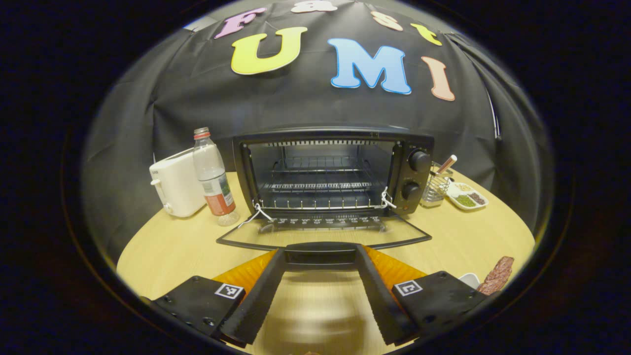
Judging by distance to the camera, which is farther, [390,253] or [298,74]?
[298,74]

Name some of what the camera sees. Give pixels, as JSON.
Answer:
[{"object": "stiff door handle", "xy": [321, 248]}]

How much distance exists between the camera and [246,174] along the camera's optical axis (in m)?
0.27

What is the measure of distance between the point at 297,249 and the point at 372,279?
3.16 inches

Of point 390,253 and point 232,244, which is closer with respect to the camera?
point 390,253

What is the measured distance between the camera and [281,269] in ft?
0.41

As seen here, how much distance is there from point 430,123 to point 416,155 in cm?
54.4

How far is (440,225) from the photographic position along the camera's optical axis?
26.6 cm

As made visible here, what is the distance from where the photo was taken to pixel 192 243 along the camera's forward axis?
241 mm

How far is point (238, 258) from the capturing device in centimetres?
22.9

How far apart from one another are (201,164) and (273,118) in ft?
1.26

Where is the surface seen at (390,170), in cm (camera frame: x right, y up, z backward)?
(13.6, 2.1, -26.3)

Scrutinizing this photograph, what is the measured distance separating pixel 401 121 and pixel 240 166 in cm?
62.3

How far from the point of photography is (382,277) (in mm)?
81

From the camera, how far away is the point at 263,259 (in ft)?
0.39

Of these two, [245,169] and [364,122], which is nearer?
[245,169]

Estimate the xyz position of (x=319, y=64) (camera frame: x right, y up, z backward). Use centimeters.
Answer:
(1.4, 51.1, -44.9)

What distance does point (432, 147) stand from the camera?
0.22 metres
